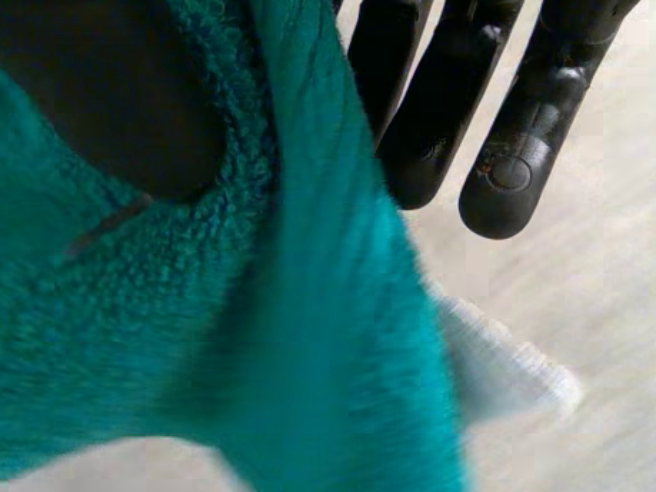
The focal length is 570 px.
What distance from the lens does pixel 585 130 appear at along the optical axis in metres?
0.59

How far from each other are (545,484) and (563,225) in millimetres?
247

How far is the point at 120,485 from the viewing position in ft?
1.63

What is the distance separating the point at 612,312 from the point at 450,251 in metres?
0.17

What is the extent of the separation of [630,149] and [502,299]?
21.8 centimetres

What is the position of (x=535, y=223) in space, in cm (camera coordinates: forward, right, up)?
(56.7, 20.8, 2.3)

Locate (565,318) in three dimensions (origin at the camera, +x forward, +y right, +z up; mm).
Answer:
(554, 232, -70)

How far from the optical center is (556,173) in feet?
1.90

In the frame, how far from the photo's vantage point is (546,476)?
0.53m

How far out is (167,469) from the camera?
0.50 m

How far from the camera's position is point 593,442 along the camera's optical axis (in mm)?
537

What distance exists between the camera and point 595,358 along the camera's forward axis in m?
0.55

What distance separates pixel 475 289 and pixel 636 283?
16.7 centimetres

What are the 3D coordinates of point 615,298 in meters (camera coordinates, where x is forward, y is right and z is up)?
(0.562, 0.285, -0.052)

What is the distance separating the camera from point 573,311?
556 millimetres

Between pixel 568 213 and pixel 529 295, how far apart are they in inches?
3.75

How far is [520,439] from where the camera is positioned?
0.53m
